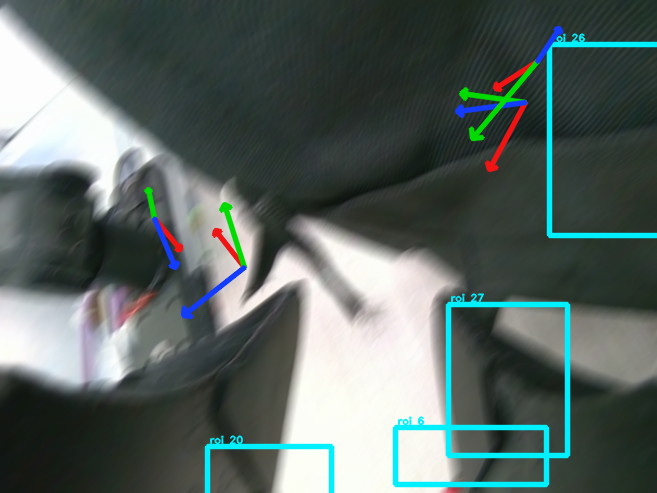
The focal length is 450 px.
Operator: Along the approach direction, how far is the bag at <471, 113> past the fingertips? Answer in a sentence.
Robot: Counting only the direction the gripper points, the bag at <471, 113> is ahead of the jaw tips by 7 millimetres.
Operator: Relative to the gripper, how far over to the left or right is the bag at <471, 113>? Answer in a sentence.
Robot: The TCP must translate sideways to align with the bag at <471, 113>, by 25 millimetres to the right.
